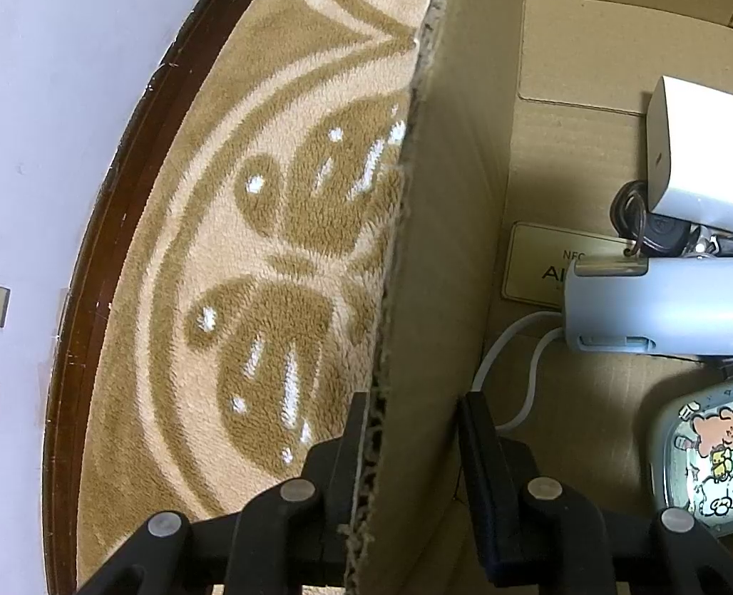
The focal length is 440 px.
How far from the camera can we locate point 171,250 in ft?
0.82

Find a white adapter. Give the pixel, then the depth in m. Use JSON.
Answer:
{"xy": [729, 171], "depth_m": 0.101}

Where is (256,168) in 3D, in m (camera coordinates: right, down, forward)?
(-0.063, -0.072, 0.236)

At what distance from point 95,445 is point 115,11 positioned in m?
0.96

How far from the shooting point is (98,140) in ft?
2.74

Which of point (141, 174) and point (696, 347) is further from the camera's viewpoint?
point (141, 174)

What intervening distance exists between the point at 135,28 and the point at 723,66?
110.4cm

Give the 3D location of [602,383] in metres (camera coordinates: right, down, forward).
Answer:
(0.085, 0.031, 0.140)

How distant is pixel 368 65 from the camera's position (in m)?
0.22

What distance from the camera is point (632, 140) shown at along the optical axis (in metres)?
0.15

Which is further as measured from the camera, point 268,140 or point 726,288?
point 268,140

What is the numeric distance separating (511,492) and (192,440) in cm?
19.5

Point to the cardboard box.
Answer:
(444,256)

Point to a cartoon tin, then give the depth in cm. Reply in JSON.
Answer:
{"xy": [726, 463], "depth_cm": 9.7}

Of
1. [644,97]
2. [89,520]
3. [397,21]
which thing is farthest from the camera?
[89,520]

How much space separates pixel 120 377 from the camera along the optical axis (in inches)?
9.98

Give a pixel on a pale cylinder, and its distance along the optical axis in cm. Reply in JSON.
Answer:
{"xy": [722, 306], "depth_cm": 9.6}

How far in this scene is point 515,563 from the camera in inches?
2.43

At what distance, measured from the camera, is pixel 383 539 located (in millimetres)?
70

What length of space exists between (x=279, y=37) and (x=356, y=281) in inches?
7.42

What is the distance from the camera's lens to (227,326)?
0.732ft

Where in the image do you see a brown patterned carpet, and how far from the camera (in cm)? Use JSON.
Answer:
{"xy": [252, 256], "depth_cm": 22.5}
